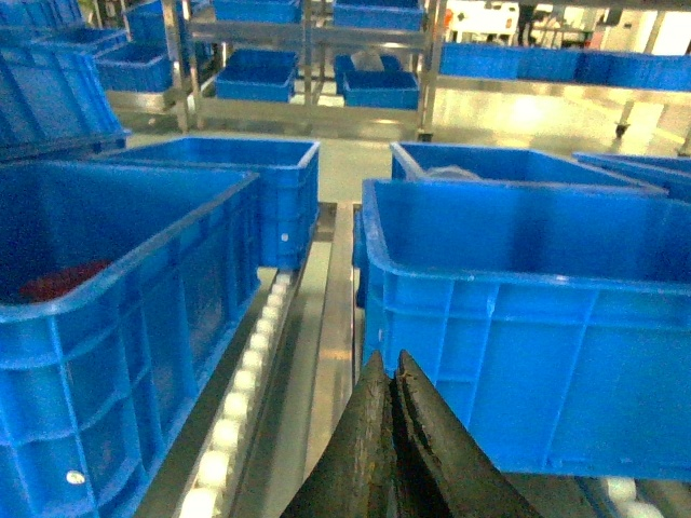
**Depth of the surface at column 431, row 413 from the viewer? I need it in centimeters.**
around 7.9cm

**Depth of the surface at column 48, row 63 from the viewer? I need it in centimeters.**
around 79.3cm

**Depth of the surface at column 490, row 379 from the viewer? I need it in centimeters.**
around 30.0cm

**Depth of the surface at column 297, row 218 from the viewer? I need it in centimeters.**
around 67.8cm

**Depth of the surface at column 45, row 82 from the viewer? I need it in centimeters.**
around 78.4cm

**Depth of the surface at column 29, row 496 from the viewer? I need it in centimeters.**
around 24.1cm

